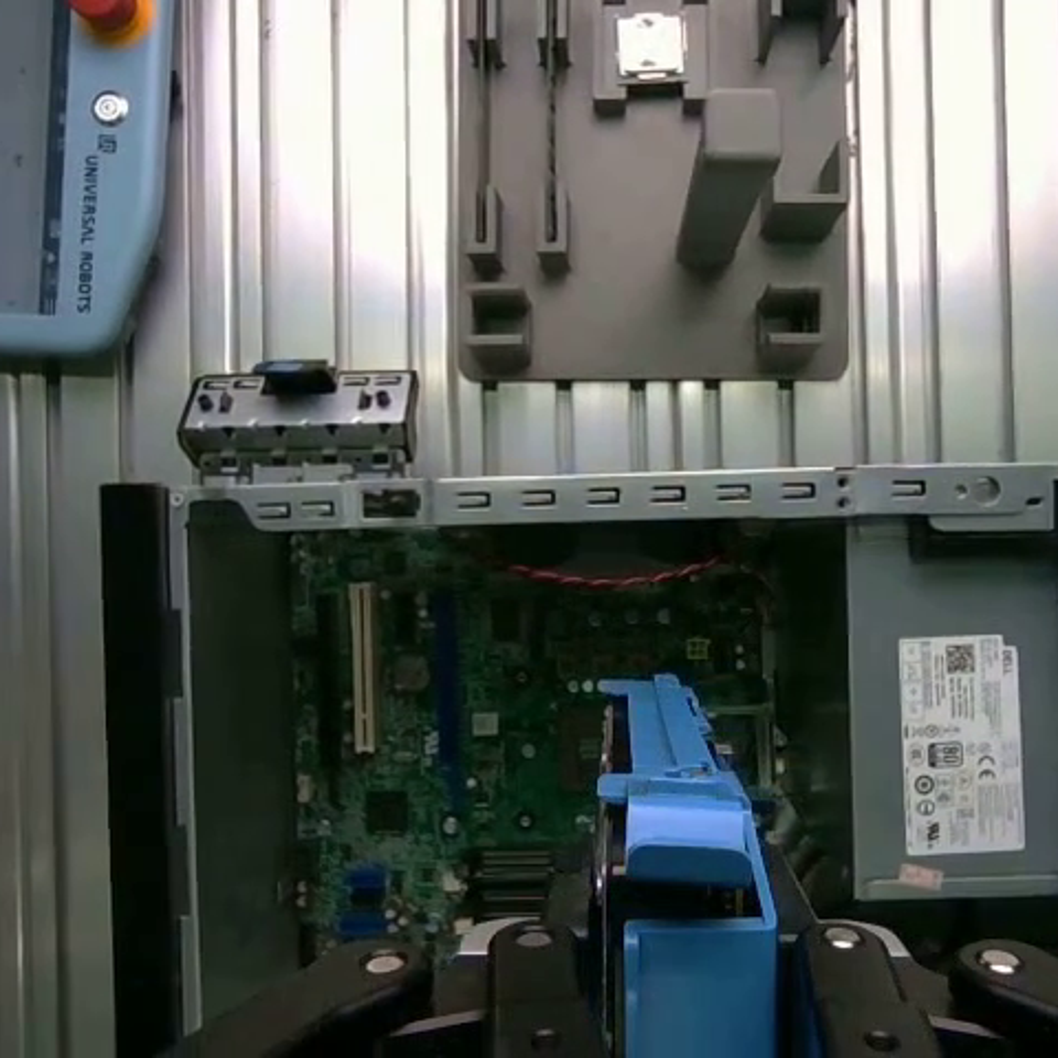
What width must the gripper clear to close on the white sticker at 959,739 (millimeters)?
43 millimeters
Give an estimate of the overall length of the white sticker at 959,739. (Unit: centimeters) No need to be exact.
8 centimeters
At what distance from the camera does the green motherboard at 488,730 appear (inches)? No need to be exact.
18 inches
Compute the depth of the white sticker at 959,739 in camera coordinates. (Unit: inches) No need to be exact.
12 inches
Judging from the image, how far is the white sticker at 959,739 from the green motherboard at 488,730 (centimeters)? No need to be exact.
24 centimeters
